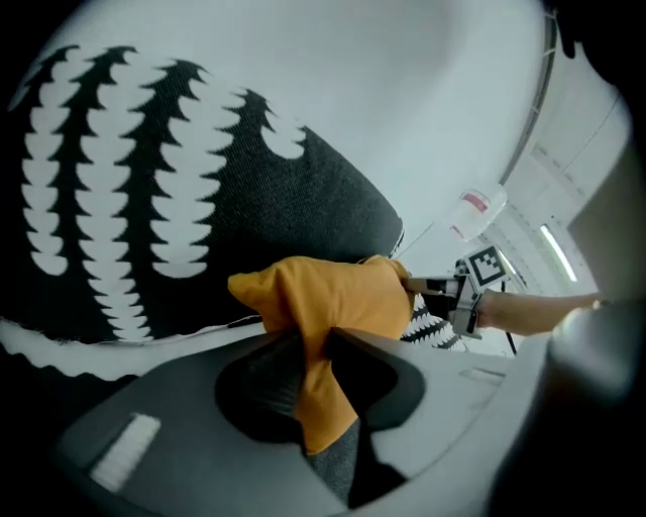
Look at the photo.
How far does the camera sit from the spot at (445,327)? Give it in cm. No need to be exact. 38 cm or so.
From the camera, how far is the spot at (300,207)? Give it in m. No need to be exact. 0.17 m.
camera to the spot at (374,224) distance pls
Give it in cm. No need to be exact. Roughly 32 cm.
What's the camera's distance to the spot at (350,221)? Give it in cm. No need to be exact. It's about 25 cm away.
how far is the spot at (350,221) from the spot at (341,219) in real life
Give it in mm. Best guess: 25 mm.
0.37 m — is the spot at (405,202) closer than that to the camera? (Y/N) N
